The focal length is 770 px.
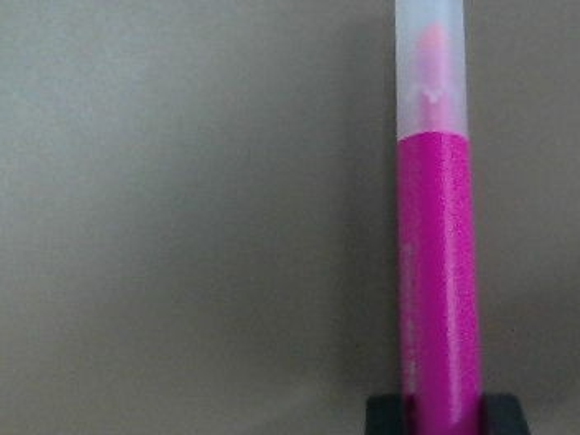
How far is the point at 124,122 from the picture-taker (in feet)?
0.63

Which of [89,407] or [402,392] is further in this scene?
[89,407]

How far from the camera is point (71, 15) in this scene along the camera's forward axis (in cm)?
20.2

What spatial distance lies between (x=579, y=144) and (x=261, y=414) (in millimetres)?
92

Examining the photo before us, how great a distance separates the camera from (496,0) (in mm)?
175

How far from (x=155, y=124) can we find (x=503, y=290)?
0.301ft

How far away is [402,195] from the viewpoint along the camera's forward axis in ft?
0.53

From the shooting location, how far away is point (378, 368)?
6.61 inches

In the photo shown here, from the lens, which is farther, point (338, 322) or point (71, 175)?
point (71, 175)

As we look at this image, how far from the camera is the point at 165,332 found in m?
0.18

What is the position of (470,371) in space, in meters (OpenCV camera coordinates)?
(0.035, 0.030, 0.149)

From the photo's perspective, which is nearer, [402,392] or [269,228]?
[402,392]

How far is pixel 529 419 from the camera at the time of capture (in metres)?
0.16

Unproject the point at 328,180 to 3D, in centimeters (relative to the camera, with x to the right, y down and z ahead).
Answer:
(0.9, -0.9, 17.8)

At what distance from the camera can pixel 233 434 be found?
174 millimetres

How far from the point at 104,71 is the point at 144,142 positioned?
2.2 centimetres

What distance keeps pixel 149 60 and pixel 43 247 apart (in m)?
0.05

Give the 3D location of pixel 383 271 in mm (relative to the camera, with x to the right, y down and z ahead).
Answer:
(21, 12, 171)

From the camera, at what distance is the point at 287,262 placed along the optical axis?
0.580ft

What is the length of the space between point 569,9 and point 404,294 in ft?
0.25

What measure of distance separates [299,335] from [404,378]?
2.8 cm
